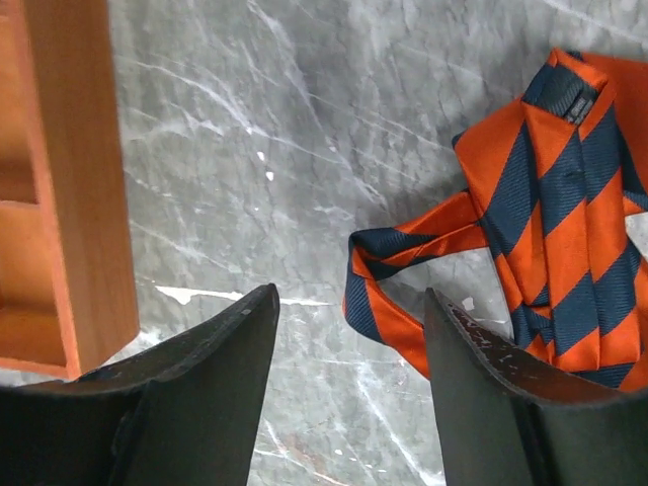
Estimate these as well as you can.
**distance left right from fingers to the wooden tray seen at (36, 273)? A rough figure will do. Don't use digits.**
nineteen centimetres left

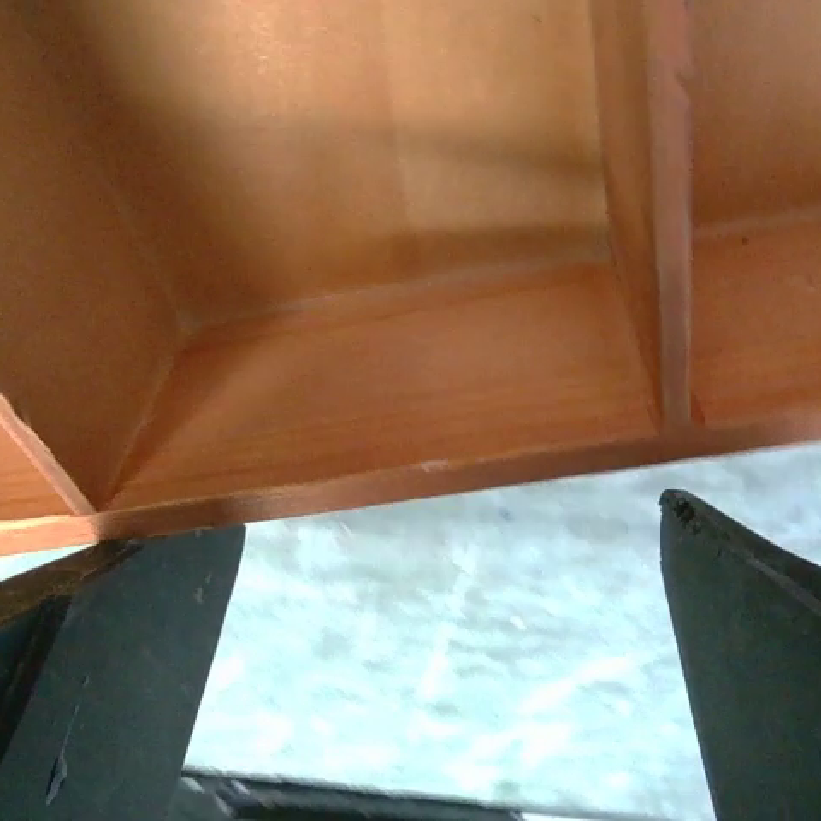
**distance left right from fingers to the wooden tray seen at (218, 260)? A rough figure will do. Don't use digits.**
four centimetres left

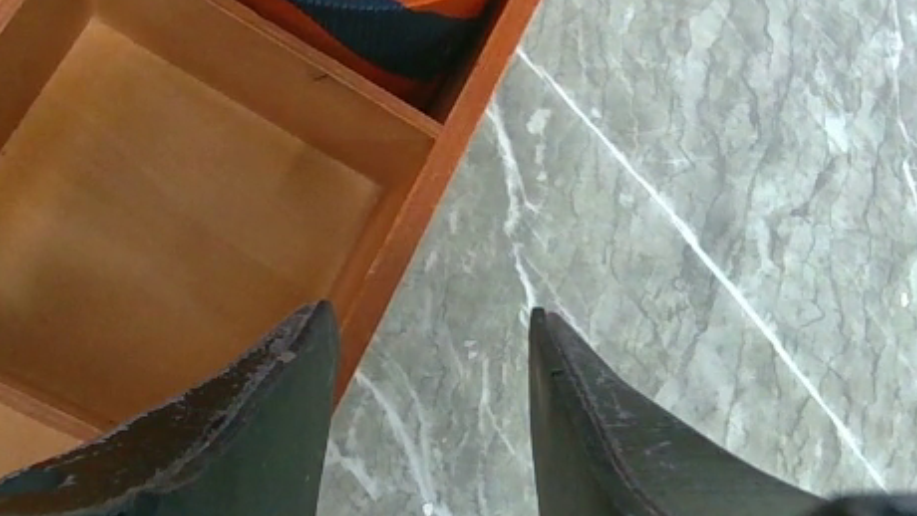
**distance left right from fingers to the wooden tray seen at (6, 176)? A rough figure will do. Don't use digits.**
ten centimetres left

